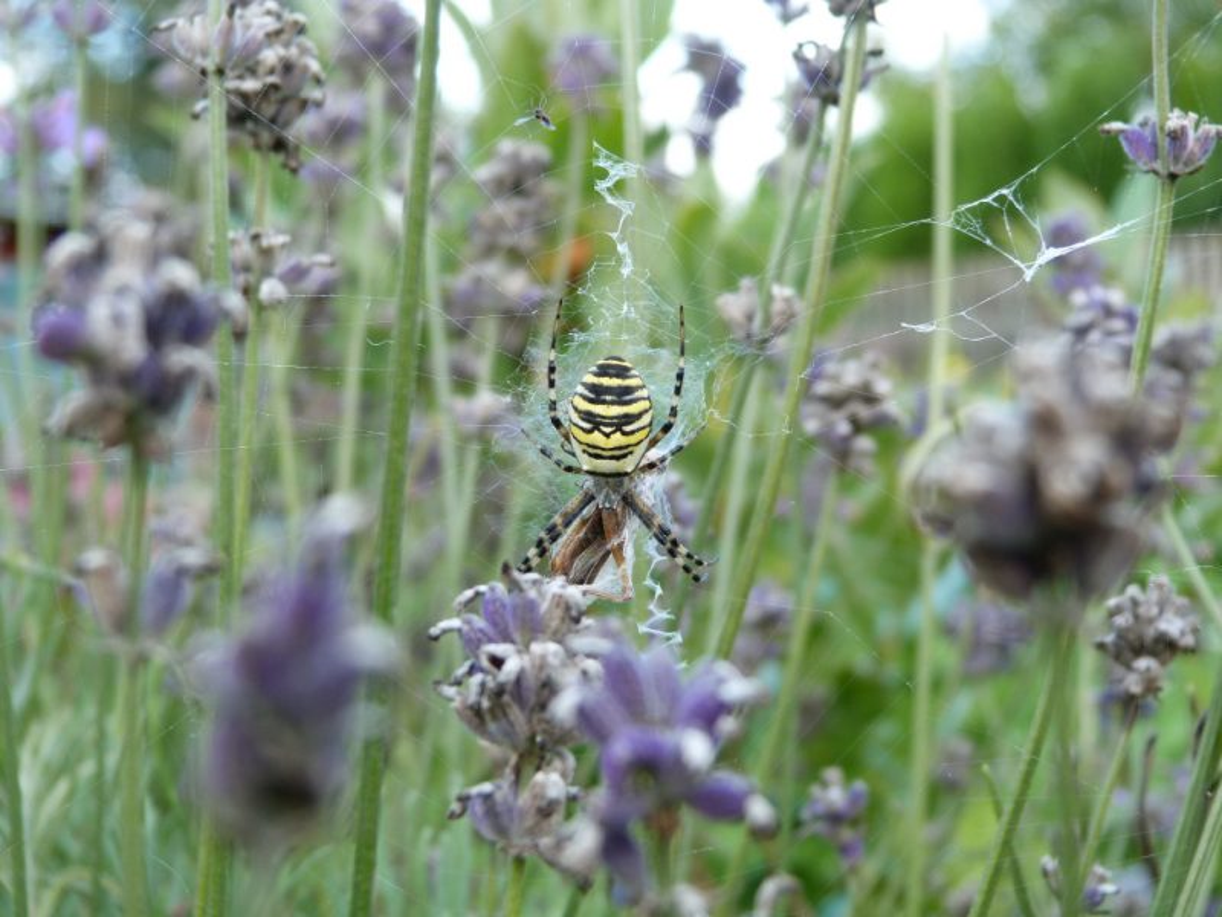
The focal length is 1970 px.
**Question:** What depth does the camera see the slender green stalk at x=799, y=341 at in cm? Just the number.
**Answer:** 23.1

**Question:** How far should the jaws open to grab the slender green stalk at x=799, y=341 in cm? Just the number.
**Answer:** 0.2

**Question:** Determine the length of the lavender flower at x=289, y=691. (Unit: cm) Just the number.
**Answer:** 2.7

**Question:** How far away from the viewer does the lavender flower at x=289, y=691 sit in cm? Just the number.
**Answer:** 14.6

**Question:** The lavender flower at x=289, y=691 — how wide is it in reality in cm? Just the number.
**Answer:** 1.2

